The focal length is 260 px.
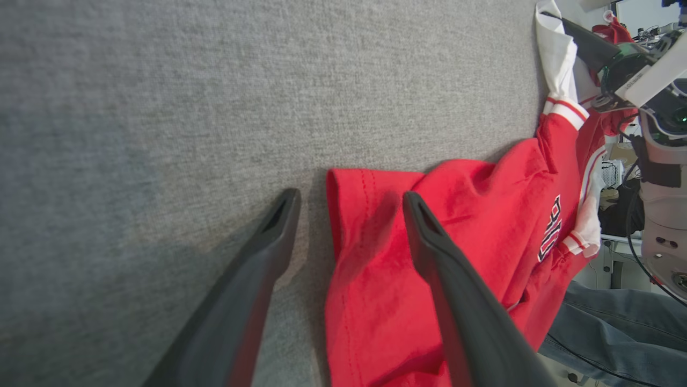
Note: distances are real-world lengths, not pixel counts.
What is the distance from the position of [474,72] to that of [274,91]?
0.447 ft

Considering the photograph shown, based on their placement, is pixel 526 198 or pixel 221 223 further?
pixel 526 198

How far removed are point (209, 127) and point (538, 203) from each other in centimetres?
21.7

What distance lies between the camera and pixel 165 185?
7.0cm

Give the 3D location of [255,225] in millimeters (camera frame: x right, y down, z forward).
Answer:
(-29, 14, 85)

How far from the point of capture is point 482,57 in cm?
16.8

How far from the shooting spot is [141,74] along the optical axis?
0.214ft

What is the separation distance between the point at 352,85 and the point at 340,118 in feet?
0.050

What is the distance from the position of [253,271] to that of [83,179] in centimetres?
4.6

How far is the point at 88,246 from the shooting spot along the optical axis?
61 millimetres

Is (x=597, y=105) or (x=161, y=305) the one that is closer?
(x=161, y=305)

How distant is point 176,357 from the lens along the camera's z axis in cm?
5.2

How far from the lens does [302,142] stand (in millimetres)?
94

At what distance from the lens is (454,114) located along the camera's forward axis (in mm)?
151

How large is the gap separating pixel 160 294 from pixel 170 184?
3.1 cm

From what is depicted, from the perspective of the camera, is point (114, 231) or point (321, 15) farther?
point (321, 15)

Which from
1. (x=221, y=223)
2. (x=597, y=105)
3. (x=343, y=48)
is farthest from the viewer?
(x=597, y=105)

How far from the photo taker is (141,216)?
0.067 m

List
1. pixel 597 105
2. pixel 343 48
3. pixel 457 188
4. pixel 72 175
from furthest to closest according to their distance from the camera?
pixel 597 105, pixel 457 188, pixel 343 48, pixel 72 175

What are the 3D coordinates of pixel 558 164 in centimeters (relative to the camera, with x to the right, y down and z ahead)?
(18.1, -1.6, 21.5)

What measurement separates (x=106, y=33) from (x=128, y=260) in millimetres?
57

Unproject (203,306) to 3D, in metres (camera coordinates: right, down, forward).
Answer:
(-0.033, 0.029, 0.060)

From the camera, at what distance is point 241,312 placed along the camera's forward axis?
0.202 ft
